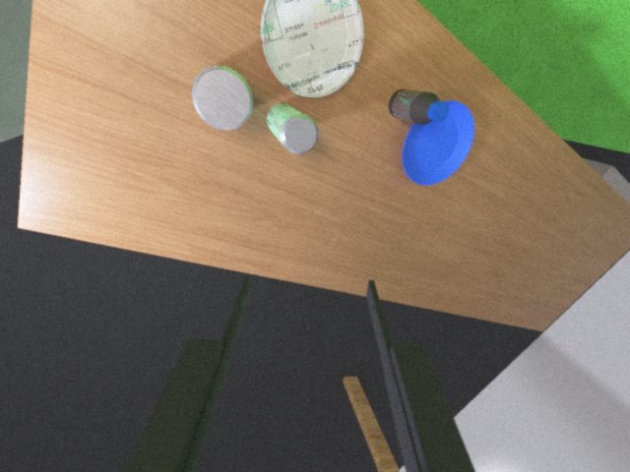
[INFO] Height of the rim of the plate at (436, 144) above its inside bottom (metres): 0.016 metres
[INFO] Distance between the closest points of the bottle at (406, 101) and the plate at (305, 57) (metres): 0.096 metres
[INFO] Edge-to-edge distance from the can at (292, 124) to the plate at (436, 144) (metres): 0.221 metres
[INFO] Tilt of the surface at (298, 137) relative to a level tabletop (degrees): 0 degrees
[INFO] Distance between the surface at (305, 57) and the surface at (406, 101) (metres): 0.185 metres
